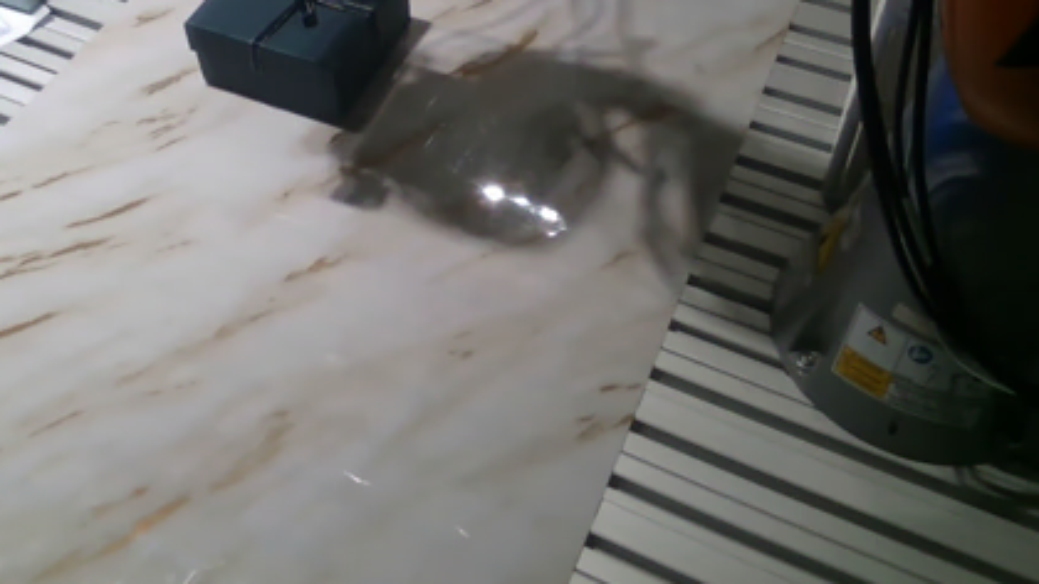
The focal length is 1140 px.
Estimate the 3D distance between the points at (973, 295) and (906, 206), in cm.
6.3
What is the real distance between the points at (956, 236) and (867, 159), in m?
0.077
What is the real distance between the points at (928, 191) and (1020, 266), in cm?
6.4
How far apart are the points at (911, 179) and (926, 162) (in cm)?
1.3
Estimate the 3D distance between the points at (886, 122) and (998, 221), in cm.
9.1
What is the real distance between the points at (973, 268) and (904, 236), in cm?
4.2
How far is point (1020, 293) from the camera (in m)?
0.660
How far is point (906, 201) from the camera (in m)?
0.684
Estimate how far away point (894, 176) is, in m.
0.693
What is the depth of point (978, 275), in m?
0.662
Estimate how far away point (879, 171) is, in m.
0.705
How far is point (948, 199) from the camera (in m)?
0.669
